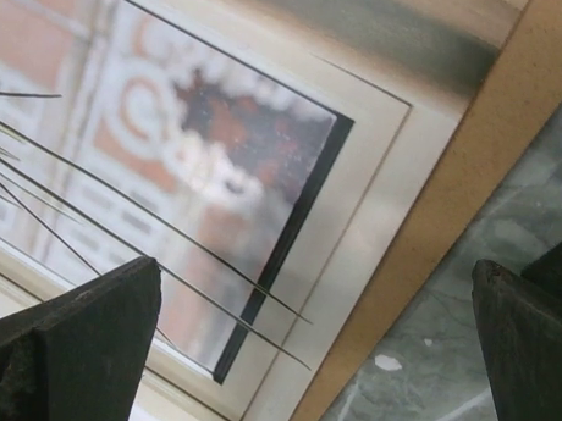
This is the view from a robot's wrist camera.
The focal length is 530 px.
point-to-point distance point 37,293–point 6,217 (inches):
1.2
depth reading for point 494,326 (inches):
4.8
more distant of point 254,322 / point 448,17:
point 254,322
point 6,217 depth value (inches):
8.1
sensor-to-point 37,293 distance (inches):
8.3
